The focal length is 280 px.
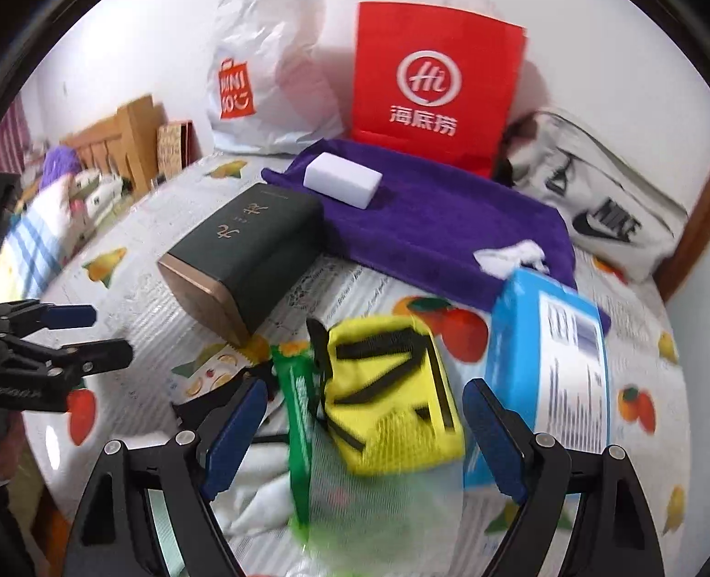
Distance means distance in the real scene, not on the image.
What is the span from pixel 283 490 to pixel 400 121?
43.2cm

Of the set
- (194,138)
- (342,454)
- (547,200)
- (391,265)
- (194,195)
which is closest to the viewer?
(342,454)

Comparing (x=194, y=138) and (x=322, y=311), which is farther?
(x=194, y=138)

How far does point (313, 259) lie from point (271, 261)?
67 millimetres

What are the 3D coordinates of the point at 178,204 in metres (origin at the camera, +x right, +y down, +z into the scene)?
(-0.248, -0.121, 0.328)

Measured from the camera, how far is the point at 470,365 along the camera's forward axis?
0.197 metres

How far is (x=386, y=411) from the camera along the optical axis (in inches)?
4.77

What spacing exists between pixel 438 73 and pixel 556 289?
30.9 cm

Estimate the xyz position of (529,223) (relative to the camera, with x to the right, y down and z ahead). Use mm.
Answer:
(230, -90, 314)

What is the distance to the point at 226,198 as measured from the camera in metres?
0.334

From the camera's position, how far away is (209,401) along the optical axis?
0.162 m

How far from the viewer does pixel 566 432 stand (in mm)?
104

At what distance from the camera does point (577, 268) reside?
0.292 meters

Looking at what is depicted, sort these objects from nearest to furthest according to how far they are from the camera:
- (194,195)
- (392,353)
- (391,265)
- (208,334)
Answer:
(392,353)
(208,334)
(391,265)
(194,195)

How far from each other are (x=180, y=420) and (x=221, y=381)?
0.143 ft

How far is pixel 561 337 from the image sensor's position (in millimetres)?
144

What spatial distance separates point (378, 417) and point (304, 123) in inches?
16.19

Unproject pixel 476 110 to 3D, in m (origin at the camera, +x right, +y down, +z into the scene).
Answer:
(0.158, -0.240, 0.295)

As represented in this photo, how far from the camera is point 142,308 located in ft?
0.694

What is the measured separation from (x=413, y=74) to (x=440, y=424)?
0.400 meters

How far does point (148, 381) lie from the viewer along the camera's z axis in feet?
0.546

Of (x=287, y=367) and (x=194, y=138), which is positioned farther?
(x=194, y=138)

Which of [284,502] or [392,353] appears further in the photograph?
[392,353]
